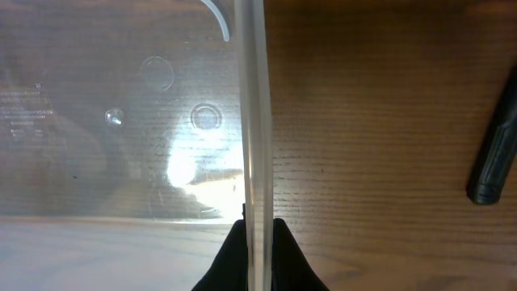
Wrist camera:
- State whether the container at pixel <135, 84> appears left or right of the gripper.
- Left
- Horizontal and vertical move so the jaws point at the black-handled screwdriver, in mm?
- 144 mm to the right and 4 mm up
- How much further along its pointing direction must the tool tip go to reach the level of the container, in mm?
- 90 mm
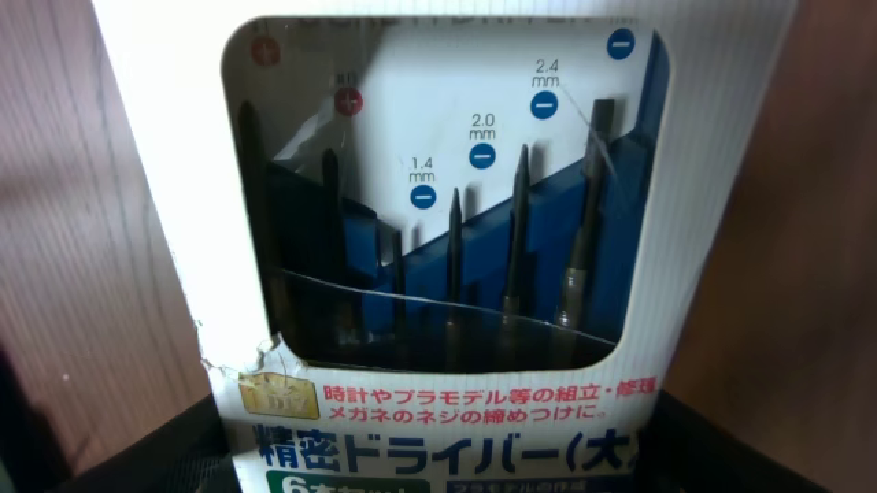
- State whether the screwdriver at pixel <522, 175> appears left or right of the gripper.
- Right
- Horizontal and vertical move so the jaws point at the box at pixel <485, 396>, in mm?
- 8 mm to the right and 20 mm up
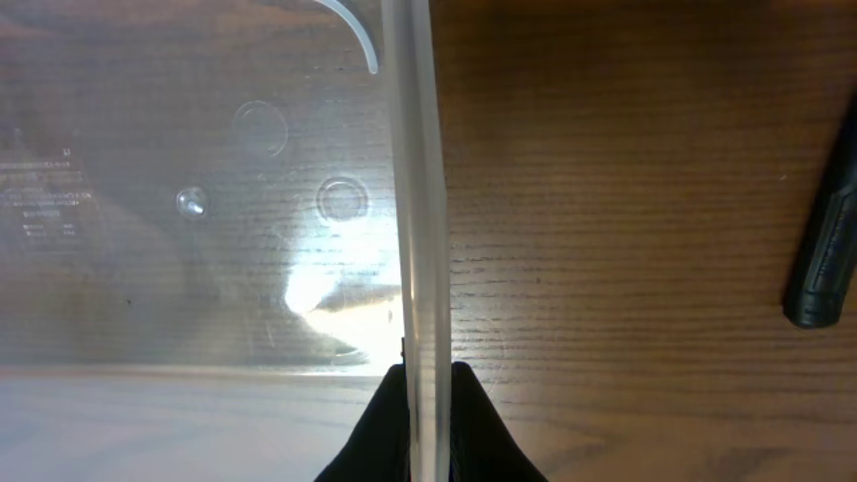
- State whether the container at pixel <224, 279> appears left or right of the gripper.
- Left
